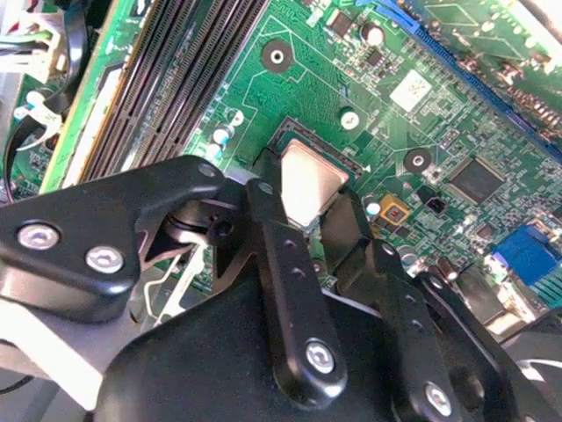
Is the surface at x=246, y=113 located more distant from the camera compared to the surface at x=428, y=340? Return JSON.
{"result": true}
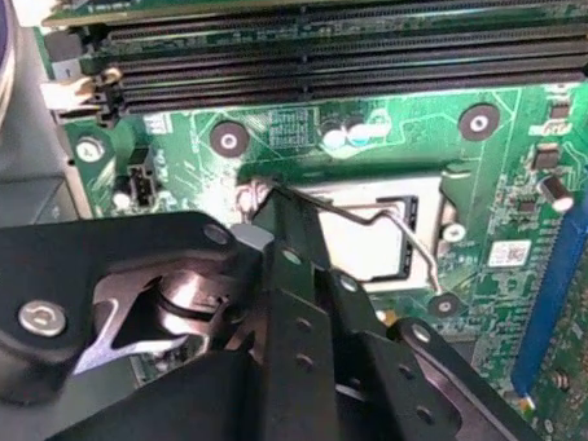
Is the surface at x=0, y=159 located more distant from the camera compared to the surface at x=209, y=269? Return JSON.
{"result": true}
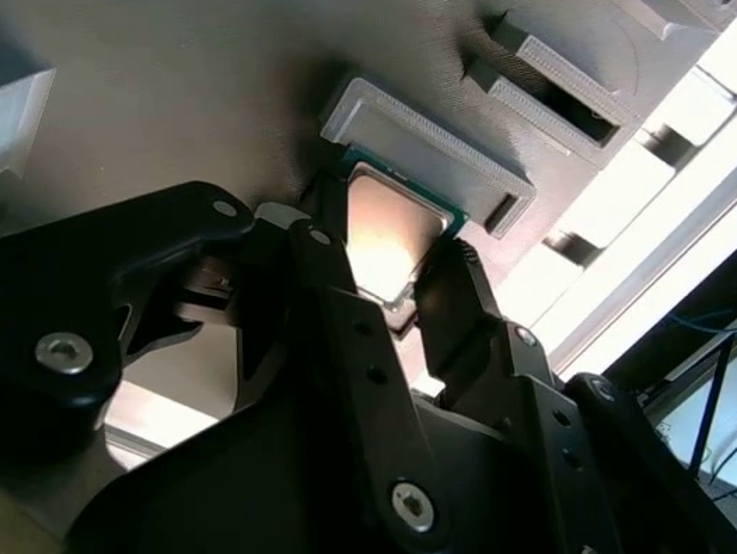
Is the surface at x=111, y=2 located more distant from the camera compared to the surface at x=575, y=218? Return JSON.
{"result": false}
